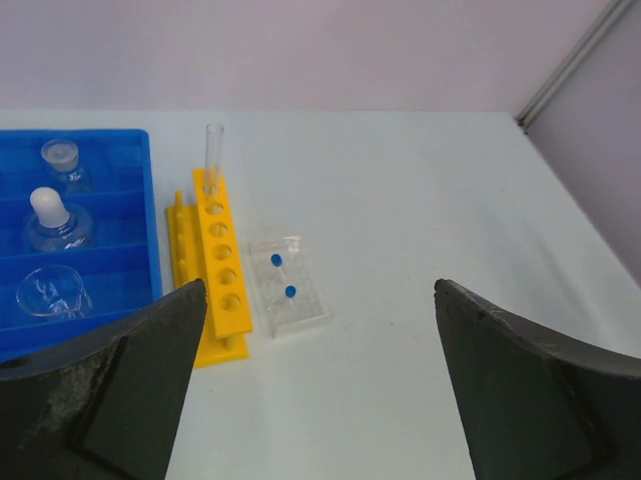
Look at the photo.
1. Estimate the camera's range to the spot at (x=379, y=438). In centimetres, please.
46.8 centimetres
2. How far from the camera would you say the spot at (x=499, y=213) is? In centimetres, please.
73.8 centimetres
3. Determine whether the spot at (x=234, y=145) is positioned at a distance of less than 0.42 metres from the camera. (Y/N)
N
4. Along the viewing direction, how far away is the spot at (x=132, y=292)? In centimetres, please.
48.5 centimetres
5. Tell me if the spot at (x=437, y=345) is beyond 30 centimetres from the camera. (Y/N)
Y
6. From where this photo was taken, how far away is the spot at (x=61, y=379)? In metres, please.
0.068 metres
